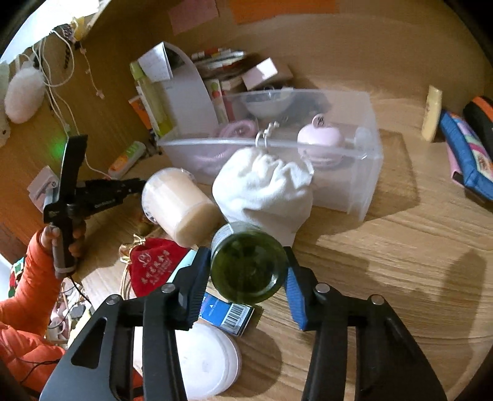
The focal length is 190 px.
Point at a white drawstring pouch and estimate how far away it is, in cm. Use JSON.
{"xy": [264, 188], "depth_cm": 12.5}
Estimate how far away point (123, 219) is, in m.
0.26
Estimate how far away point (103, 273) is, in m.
0.20
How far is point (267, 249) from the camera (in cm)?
10.4
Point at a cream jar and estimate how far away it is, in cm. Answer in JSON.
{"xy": [175, 206], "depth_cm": 16.3}
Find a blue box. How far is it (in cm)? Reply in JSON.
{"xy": [226, 314], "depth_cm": 13.2}
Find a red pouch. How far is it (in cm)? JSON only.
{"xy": [151, 265], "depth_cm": 17.1}
